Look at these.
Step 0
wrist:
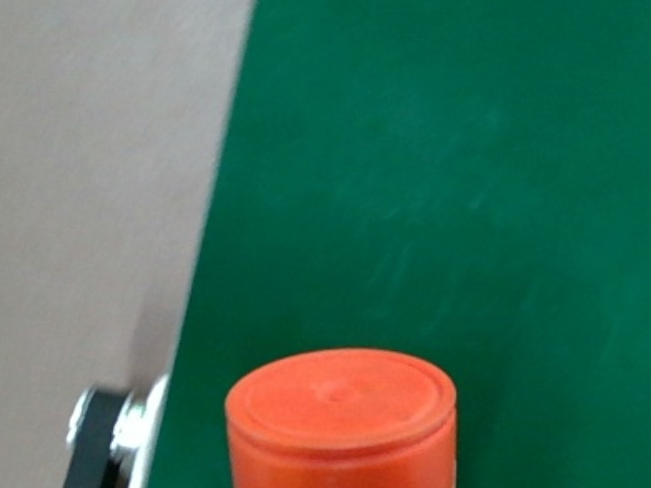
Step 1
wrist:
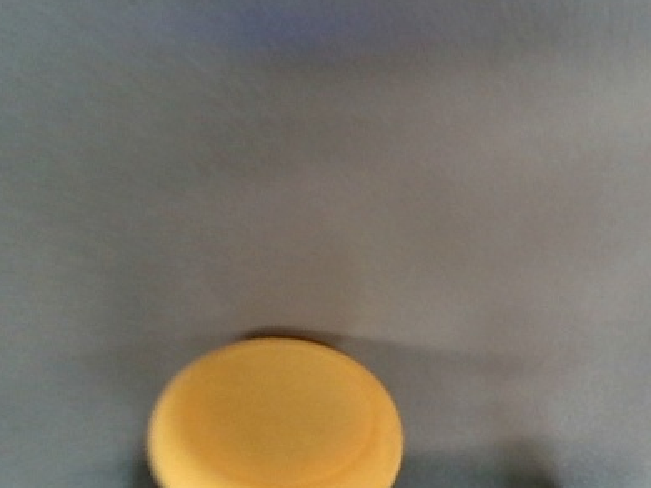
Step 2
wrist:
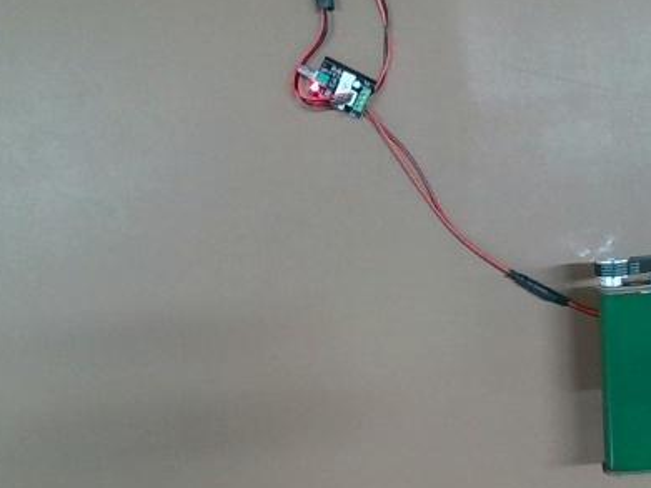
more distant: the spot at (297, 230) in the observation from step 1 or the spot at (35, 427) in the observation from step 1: the spot at (35, 427) in the observation from step 1
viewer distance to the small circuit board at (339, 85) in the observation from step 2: 22.0 inches
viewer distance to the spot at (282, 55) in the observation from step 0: 6.7 inches
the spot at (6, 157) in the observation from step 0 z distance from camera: 9.2 inches
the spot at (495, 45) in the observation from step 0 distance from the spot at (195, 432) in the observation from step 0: 5.1 inches
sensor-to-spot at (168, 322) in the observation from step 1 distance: 4.6 inches
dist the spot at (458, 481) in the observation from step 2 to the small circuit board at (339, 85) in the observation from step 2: 14.8 inches
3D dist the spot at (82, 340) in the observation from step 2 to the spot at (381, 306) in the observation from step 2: 10.9 inches
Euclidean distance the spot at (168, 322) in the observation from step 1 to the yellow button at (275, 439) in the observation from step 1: 1.2 inches
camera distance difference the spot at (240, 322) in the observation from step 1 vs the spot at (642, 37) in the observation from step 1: 1.0 inches
